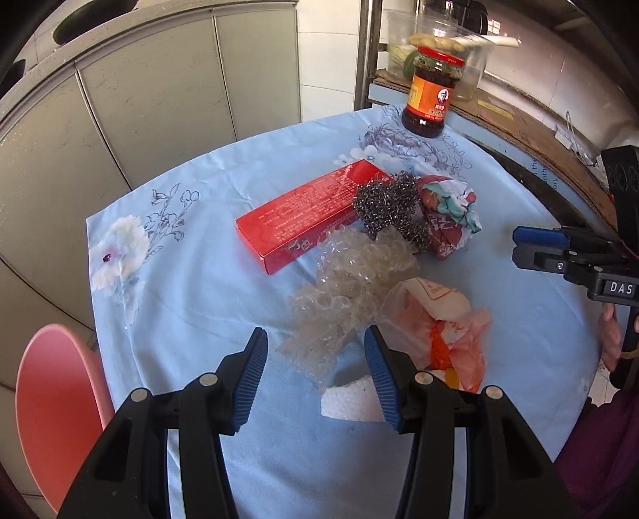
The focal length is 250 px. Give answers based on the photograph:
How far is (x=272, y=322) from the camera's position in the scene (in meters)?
0.157

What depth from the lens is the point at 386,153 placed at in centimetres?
26.3

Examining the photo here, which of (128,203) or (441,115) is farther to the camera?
(441,115)

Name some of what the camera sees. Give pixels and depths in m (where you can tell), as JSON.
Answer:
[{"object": "blue flowered tablecloth", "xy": [192, 304], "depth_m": 0.161}, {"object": "pink tub", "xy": [52, 399]}, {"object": "red carton", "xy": [308, 212], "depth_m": 0.175}, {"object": "orange-and-white plastic bag", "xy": [439, 319], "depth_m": 0.116}]

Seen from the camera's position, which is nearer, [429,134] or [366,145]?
[366,145]

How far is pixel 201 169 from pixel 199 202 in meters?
0.050

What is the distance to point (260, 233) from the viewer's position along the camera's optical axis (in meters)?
0.163

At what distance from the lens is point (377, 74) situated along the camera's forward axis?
360 mm

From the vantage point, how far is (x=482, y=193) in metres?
0.236

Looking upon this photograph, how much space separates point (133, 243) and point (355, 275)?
0.672 feet

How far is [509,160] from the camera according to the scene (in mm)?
319

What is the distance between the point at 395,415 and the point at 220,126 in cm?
84.2

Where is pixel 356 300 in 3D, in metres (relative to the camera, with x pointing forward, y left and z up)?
(0.128, -0.020, -0.015)

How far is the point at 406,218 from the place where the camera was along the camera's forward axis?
0.163 m

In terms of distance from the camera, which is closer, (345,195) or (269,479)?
(269,479)

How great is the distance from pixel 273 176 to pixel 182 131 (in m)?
0.552

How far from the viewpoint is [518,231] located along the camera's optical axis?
0.549 feet

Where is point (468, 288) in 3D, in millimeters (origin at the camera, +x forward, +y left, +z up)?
(172, -121, -14)
